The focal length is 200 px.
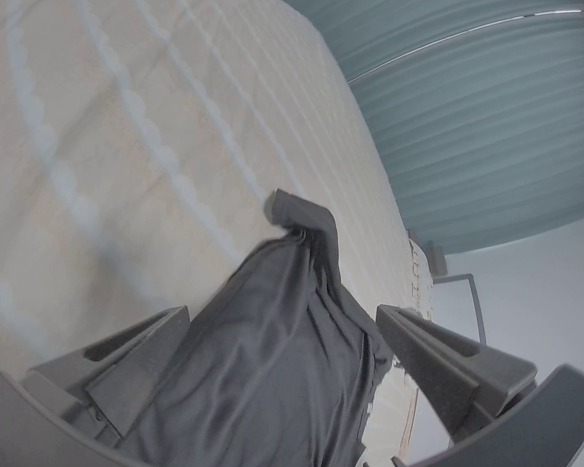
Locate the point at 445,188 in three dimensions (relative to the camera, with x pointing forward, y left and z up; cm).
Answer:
(134.1, -118.9, 31.6)

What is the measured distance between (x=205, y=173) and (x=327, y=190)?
0.25m

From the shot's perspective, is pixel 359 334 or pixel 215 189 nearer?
pixel 215 189

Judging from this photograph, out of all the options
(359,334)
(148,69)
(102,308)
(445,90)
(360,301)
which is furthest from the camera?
(445,90)

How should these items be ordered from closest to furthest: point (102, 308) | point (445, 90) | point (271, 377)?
point (102, 308), point (271, 377), point (445, 90)

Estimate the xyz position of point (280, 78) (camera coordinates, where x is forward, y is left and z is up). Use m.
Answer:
(0.315, 0.019, 0.288)

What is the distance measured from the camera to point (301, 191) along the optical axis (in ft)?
0.97

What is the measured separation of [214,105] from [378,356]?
55.3 cm

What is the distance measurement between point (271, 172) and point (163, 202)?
0.470 ft

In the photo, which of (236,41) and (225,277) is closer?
(225,277)

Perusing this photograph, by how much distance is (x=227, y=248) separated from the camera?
0.18 m

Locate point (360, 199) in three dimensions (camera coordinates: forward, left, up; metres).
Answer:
(0.542, -0.189, 0.091)

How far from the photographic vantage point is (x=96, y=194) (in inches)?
3.88

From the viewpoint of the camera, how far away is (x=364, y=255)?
0.48 metres

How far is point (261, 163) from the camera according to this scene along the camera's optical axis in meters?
0.23

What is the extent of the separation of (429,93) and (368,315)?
1428 millimetres

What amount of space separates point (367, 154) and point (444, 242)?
140.9cm

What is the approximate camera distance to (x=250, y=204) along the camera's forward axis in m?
0.21

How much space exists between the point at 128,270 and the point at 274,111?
0.931 ft

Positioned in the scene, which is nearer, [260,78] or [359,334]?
[260,78]

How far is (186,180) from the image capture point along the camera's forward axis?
0.513 feet

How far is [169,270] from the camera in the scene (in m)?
0.14

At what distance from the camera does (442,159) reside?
122.5 cm
